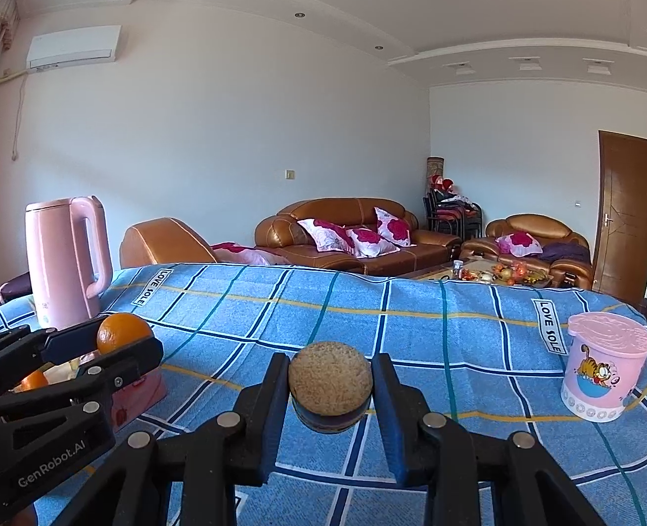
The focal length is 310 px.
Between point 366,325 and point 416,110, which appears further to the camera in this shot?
point 416,110

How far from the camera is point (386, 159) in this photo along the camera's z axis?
367.6 centimetres

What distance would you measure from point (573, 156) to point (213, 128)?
408.5cm

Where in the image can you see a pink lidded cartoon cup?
(603,368)

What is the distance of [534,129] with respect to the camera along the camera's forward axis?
3.015 metres

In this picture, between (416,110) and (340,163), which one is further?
(416,110)

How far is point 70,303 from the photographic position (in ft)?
1.220

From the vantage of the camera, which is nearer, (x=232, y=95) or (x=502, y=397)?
(x=502, y=397)

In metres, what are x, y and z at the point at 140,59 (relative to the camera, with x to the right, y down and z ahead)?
(-1.479, -1.688, 1.719)

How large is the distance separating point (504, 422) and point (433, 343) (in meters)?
0.135

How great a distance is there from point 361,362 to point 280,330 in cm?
26.2

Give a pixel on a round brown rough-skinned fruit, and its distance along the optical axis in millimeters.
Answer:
(329,378), 108 millimeters

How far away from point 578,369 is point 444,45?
13.097 feet

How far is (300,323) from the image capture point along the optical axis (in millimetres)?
371

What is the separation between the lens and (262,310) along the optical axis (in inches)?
15.63

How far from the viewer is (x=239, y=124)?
7.970 feet

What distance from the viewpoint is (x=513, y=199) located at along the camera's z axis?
341.8 cm

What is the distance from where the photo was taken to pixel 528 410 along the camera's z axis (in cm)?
20.8

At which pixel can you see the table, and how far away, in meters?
(423, 333), 0.341 meters

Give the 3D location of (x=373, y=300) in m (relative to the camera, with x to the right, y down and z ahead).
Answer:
(0.064, 0.048, 0.388)
